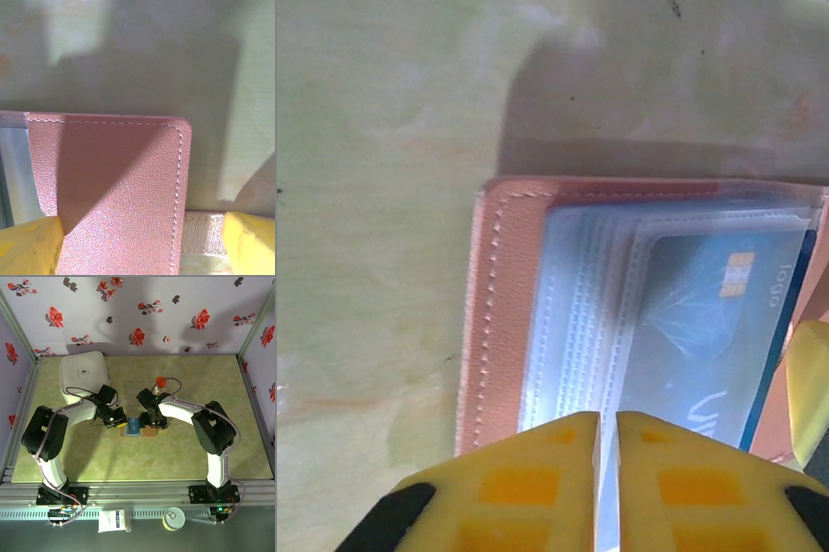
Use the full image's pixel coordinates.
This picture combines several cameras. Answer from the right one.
Moving straight along its axis, the tool tip reaches the level of the card holder at pixel (502, 314) after 0.01 meters.
With respect to the fingers, the card holder at pixel (502, 314) is located on the left.
